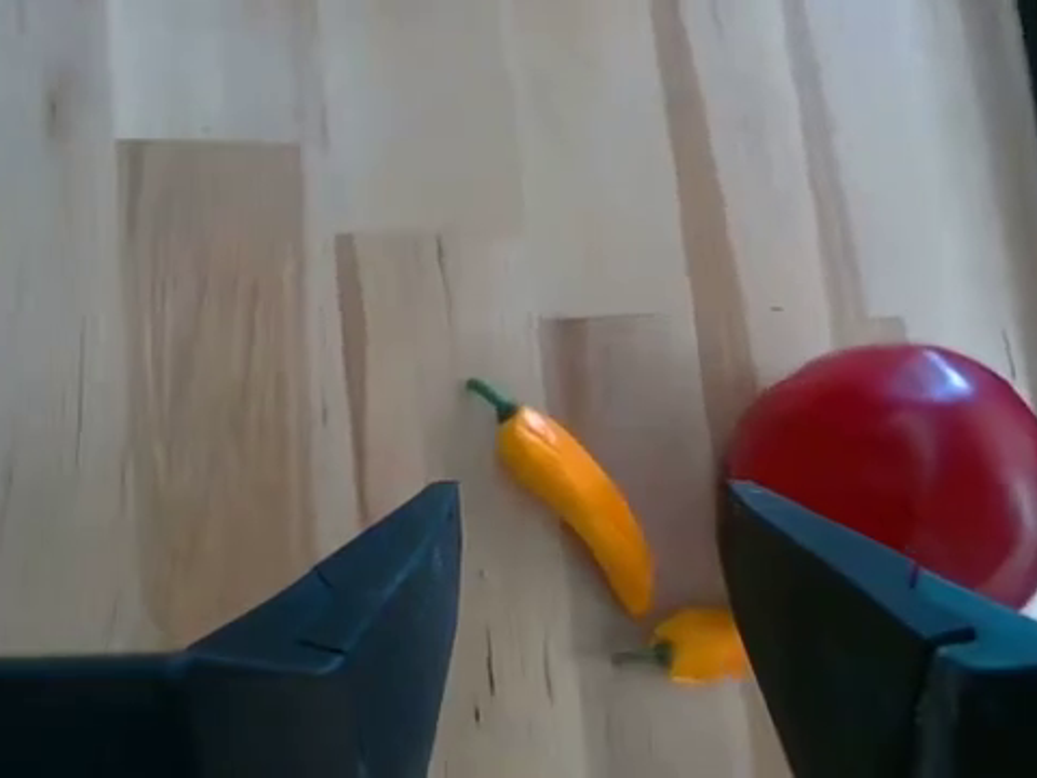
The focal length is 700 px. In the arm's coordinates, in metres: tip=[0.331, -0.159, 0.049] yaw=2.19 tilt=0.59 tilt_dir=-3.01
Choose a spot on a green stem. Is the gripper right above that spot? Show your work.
Green stem: at (478, 387)
Where the gripper would land: (506, 508)
Gap right in the image ≈ -0.007 m
Gap up in the image ≈ 0.028 m
Image right, in the arm's axes = (cos(yaw), sin(yaw)) = (cos(2.19), sin(2.19)) = (-0.580, 0.814)
Image up, in the arm's axes = (-sin(yaw), cos(yaw)) = (-0.814, -0.580)
Move = gap right · image right + gap up · image up = -0.007 · (-0.580, 0.814) + 0.028 · (-0.814, -0.580) = (-0.019, -0.022) m
Target = tip + move = (0.331, -0.159) + (-0.019, -0.022) = (0.312, -0.181) m
Length of the move = √((-0.019)² + (-0.022)²) = 0.029 m
Lined up (within 0.02 m)? 0.029 ≥ 0.02, so no
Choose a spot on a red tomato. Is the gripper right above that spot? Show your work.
Red tomato: at (897, 439)
Where the gripper would land: (506, 508)
Gap right in the image ≈ 0.066 m
Gap up in the image ≈ 0.014 m
Image right, in the arm's axes = (cos(yaw), sin(yaw)) = (cos(2.19), sin(2.19)) = (-0.580, 0.814)
Image up, in the arm's axes = (-sin(yaw), cos(yaw)) = (-0.814, -0.580)
Move = gap right · image right + gap up · image up = 0.066 · (-0.580, 0.814) + 0.014 · (-0.814, -0.580) = (-0.050, 0.046) m
Target = tip + move = (0.331, -0.159) + (-0.050, 0.046) = (0.281, -0.113) m
Length of the move = √((-0.050)² + 0.046²) = 0.068 m
Lined up (within 0.02 m)? 0.068 ≥ 0.02, so no
